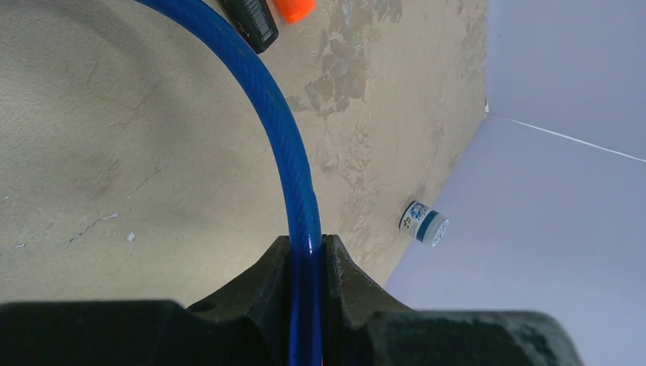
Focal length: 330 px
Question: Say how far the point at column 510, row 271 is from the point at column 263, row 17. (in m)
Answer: It comes to 0.704 meters.

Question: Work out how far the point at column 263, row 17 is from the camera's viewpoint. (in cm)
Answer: Estimated at 19.6 centimeters.

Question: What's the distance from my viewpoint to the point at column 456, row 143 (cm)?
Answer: Roughly 69.9 centimeters.

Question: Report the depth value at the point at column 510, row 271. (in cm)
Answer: Its depth is about 68.5 centimeters.

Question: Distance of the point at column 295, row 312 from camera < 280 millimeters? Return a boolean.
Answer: True

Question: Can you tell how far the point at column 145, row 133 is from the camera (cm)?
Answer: Depth: 18.7 centimeters.

